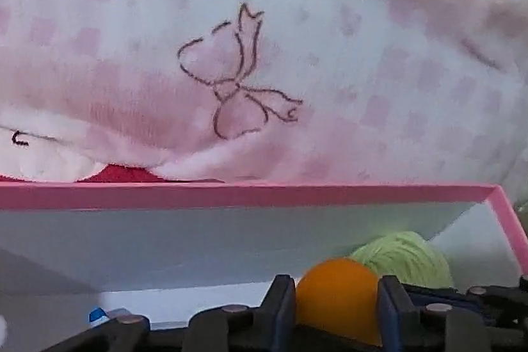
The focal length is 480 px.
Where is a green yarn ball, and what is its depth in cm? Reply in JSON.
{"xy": [406, 256], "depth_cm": 24.4}
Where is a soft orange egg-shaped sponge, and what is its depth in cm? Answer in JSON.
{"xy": [335, 296], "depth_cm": 14.9}
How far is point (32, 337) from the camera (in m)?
0.194
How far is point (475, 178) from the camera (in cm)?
31.6
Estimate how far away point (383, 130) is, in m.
0.270
